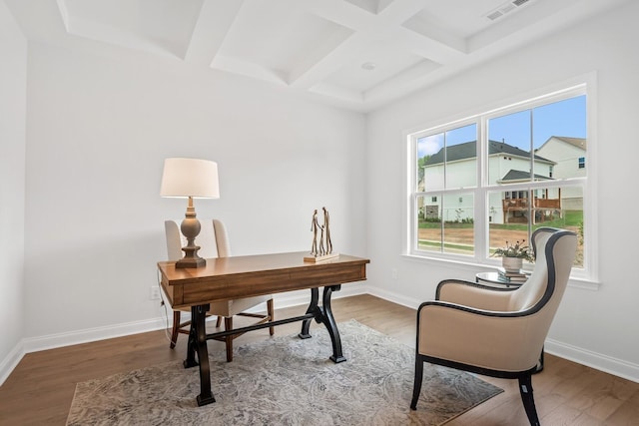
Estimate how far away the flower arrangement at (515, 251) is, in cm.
259.6
